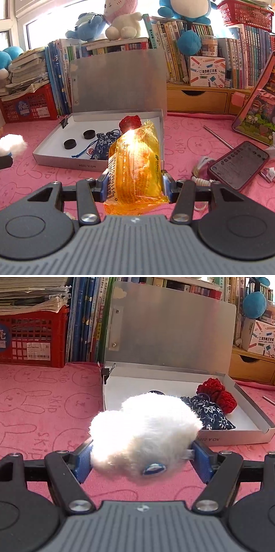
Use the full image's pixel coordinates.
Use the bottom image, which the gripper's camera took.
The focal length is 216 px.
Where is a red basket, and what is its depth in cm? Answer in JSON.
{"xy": [0, 337], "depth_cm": 41.8}
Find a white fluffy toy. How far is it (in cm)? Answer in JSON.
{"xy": [144, 435], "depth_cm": 12.6}
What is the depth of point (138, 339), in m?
0.48
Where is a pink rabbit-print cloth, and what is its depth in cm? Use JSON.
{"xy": [0, 418], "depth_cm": 27.9}
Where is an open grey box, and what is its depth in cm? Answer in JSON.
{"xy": [240, 434], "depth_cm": 30.9}
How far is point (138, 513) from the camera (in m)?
0.06
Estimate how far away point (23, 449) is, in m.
0.24
